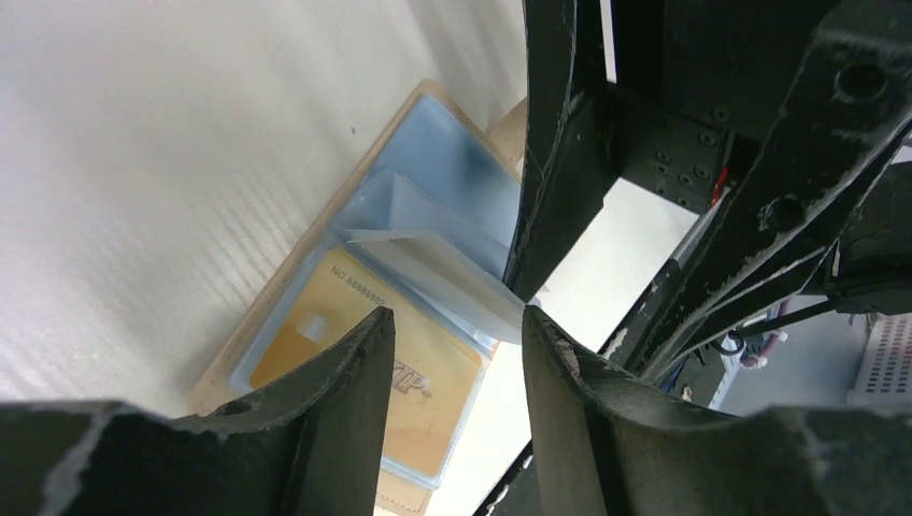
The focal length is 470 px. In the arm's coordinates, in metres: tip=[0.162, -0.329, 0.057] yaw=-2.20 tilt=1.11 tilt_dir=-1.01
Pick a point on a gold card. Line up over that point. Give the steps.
Gold card: pixel (438, 364)
Where the gripper would land: (385, 315)
Error right in the picture ~ 0.020 m
Error up in the picture ~ -0.020 m
Picture right, in the arm's axes = (cos(yaw), sin(yaw)) = (cos(-2.20), sin(-2.20)) = (-0.589, -0.808)
Picture up, in the arm's axes = (-sin(yaw), cos(yaw)) = (0.808, -0.589)
Move = error right * picture right + error up * picture up = 0.020 * (-0.589, -0.808) + (-0.020) * (0.808, -0.589) = (-0.028, -0.004) m
Target = tip + move = (0.162, -0.329) + (-0.028, -0.004) = (0.134, -0.333) m
Distance to move = sqrt((-0.028)**2 + (-0.004)**2) = 0.028 m
Lined up before the move (within 0.02 m)? 0.028 >= 0.02, so no
